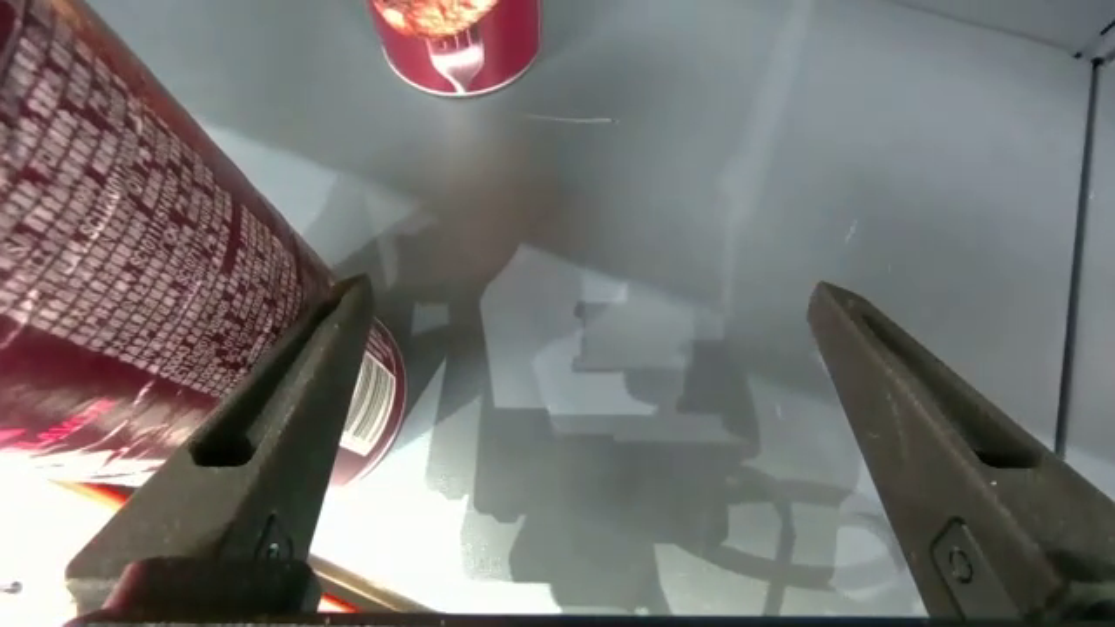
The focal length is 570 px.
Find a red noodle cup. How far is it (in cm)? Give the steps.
Pixel: (459, 42)
Edge pixels: (384, 47), (539, 47)
Span in pixels = 539 − 384 = 155 px
Real span ≈ 6.1 cm
Distance = focal length × real span / span in pixels = 570 × 6.1 / 155 = 22.4 cm
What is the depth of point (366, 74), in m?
0.240
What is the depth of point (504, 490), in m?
0.175
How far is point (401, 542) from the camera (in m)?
0.169
